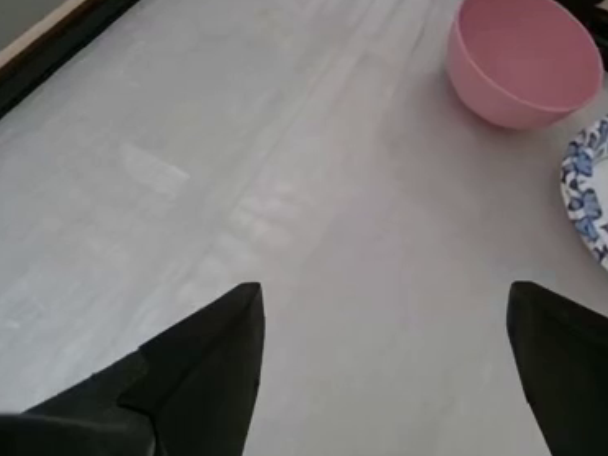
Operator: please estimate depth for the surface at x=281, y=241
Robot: 413 millimeters
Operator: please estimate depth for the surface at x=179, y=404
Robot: 66 millimeters
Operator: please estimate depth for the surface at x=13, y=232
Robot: 376 millimeters
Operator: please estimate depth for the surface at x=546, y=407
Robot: 88 millimeters
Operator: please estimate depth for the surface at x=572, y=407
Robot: 80 millimeters
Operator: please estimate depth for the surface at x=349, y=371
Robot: 378 millimeters
